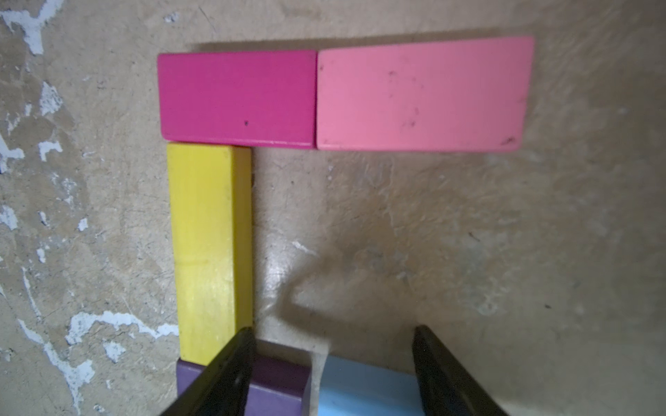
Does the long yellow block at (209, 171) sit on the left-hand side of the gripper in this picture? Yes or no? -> yes
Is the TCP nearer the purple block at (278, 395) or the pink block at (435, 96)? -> the purple block
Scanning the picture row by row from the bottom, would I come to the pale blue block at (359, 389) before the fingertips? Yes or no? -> yes
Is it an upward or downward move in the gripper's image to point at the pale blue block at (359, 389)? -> down
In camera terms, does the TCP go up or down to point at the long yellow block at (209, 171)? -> up
